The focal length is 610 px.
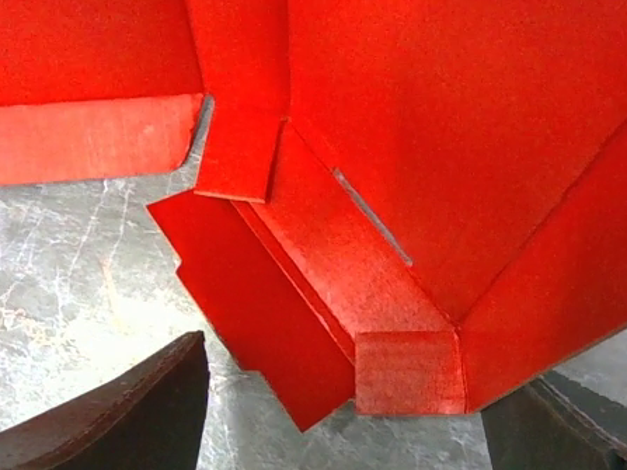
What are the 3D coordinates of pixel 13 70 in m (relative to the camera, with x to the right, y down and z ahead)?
(-0.077, -0.042, 0.162)

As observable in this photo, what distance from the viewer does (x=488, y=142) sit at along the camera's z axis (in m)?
0.10

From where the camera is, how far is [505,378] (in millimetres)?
119

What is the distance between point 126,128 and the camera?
178 mm

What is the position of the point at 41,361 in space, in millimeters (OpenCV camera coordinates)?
(-76, 36, 173)

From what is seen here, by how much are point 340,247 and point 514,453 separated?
0.07 meters

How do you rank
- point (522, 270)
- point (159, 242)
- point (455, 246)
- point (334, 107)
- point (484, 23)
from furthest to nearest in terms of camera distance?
point (159, 242) > point (334, 107) > point (455, 246) > point (522, 270) > point (484, 23)

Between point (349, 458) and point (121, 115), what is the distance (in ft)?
0.38

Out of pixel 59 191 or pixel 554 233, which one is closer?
pixel 554 233

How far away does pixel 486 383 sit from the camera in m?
0.13

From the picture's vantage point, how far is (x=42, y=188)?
0.603ft

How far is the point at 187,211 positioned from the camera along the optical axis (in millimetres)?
175

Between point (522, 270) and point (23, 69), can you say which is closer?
point (522, 270)

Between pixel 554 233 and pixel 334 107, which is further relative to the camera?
pixel 334 107

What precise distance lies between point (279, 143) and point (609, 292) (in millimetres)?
115

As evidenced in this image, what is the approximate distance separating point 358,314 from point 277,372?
0.086 feet

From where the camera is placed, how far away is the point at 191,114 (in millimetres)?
179

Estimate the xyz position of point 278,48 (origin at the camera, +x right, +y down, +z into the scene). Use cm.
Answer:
(-0.9, -4.8, 16.1)

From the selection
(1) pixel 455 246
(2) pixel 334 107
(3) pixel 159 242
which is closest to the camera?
(1) pixel 455 246

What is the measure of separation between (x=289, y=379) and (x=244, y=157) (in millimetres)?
63

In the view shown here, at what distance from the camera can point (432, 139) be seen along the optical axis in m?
0.12

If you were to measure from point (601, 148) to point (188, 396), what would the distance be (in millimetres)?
93

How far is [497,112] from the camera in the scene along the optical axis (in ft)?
0.31
